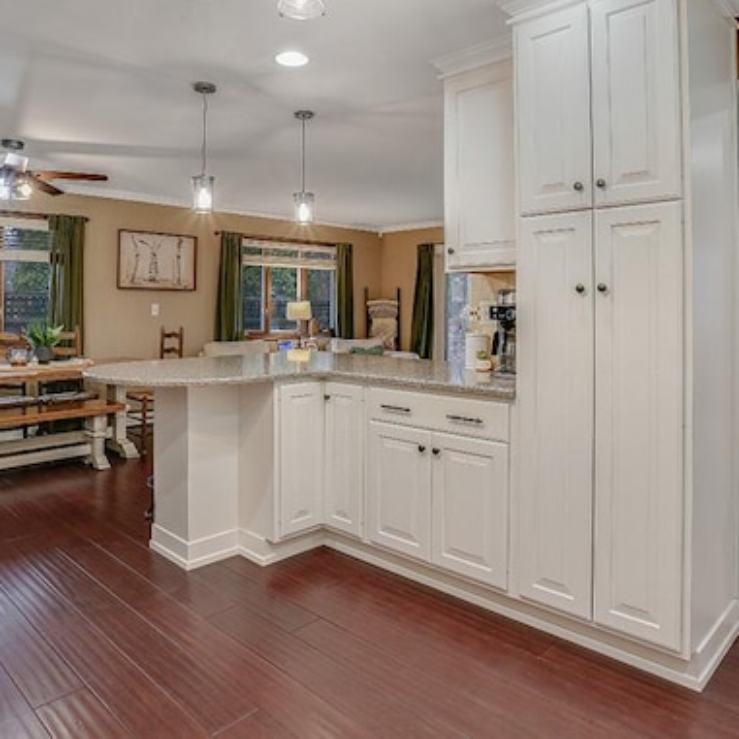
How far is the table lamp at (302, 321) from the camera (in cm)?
492.6
